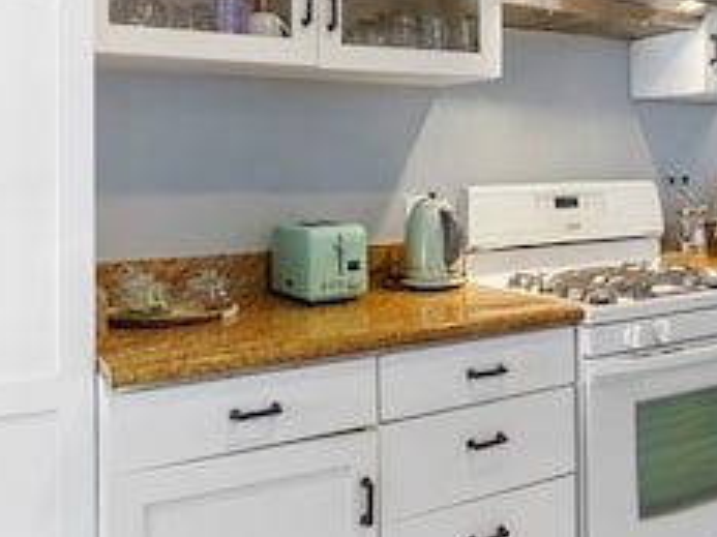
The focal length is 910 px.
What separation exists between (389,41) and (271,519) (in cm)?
117

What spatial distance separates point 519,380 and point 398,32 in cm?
95

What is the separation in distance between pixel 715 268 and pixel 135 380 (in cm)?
175

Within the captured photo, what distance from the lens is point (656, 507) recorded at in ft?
7.47

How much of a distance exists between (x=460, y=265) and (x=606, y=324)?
0.60m

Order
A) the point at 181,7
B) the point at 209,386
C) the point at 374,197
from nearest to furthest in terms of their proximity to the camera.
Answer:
the point at 209,386
the point at 181,7
the point at 374,197

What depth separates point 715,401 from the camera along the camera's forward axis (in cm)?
235

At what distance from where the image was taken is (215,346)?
1.90 meters

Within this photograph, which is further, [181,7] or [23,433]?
[181,7]

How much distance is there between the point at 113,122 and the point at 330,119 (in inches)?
21.7

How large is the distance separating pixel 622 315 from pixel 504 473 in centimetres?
46

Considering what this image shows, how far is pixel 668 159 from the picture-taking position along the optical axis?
3138mm

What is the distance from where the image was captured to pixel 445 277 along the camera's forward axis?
2.48 m

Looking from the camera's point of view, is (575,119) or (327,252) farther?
(575,119)

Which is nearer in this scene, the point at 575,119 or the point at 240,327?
the point at 240,327

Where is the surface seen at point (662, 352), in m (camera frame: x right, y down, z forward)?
(0.77, 0.21, 2.21)

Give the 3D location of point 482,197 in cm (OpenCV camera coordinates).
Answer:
(38, -21, 270)

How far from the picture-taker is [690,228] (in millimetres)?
3092

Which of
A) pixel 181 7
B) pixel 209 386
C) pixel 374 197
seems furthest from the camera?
pixel 374 197

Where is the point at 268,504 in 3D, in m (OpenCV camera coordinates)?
(-0.15, 0.45, 1.90)

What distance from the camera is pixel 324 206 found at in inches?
103

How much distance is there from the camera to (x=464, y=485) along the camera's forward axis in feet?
6.73

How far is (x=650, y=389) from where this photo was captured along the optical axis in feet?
7.27
